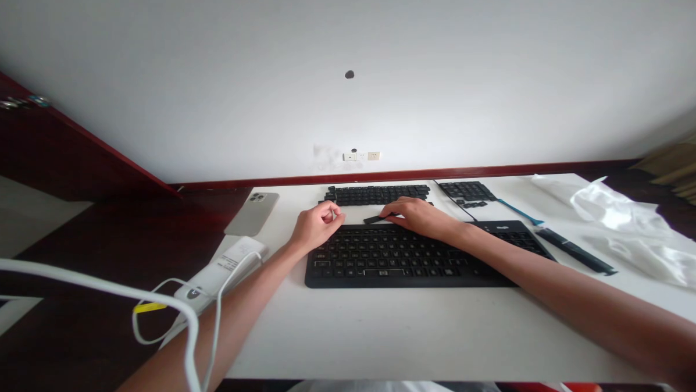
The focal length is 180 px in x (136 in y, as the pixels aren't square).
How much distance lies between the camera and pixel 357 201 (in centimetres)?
45.3

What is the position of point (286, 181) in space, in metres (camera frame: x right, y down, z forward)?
(-0.533, -0.162, 1.525)

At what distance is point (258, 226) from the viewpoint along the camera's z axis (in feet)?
1.373

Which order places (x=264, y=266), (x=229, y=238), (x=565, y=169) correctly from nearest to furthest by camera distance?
(x=264, y=266), (x=229, y=238), (x=565, y=169)

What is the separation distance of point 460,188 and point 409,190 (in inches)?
5.18

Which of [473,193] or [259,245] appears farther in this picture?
[473,193]

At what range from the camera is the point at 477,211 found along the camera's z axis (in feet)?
1.348

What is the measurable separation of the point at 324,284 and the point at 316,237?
0.101m

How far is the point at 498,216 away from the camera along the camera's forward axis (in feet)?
1.311

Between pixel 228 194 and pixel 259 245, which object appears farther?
pixel 228 194

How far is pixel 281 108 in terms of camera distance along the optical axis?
1.195 meters

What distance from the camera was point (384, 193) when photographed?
46.6 cm

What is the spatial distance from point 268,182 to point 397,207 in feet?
4.886

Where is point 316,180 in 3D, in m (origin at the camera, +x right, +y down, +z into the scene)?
(-0.256, -0.167, 1.429)

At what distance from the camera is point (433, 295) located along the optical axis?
0.955 feet

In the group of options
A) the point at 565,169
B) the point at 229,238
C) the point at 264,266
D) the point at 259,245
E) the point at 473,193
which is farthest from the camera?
the point at 565,169

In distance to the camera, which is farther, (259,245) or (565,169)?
(565,169)

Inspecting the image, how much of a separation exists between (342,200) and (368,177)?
1132 millimetres

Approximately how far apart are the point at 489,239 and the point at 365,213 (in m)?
0.224

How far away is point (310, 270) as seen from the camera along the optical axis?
319mm

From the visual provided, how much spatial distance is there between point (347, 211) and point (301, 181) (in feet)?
3.622

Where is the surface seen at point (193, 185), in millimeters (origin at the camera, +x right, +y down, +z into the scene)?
(-1482, -128, 1670)

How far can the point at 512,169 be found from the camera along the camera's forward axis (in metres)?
1.425
